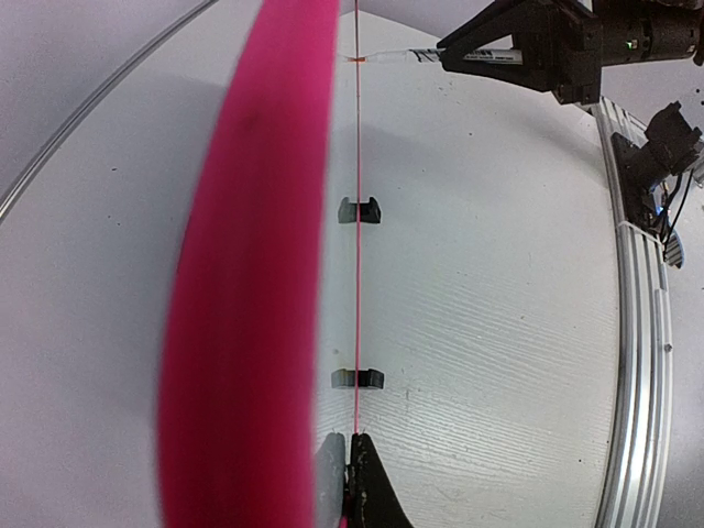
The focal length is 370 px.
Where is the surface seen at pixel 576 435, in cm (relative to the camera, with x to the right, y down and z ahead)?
(23.5, 17.8, 29.6)

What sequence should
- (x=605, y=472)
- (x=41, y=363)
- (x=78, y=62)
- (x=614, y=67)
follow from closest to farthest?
1. (x=41, y=363)
2. (x=605, y=472)
3. (x=78, y=62)
4. (x=614, y=67)

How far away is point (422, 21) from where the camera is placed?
55.3 centimetres

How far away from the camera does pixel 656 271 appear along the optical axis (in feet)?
1.306

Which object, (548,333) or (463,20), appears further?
(463,20)

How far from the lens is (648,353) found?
0.339 m

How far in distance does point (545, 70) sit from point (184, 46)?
472 millimetres

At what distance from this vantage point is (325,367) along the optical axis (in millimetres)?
295

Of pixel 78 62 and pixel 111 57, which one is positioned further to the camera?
pixel 111 57

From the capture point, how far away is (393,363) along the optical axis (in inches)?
12.01

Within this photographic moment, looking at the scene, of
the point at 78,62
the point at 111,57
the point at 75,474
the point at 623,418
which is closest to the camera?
the point at 75,474

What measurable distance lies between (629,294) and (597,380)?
13.0 centimetres

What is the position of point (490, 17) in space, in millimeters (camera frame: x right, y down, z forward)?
(99, -161, 202)

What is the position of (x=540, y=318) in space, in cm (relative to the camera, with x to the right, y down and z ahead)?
(20.4, 6.3, 34.7)

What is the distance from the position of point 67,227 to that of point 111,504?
0.263 m

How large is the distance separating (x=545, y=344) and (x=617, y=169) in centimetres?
35.4

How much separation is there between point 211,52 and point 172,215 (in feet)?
0.899

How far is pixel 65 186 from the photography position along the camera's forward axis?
325 mm

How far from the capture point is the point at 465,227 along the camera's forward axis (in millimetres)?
380

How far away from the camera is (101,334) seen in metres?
0.272

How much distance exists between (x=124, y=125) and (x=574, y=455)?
0.605 metres

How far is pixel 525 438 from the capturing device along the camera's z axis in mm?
289
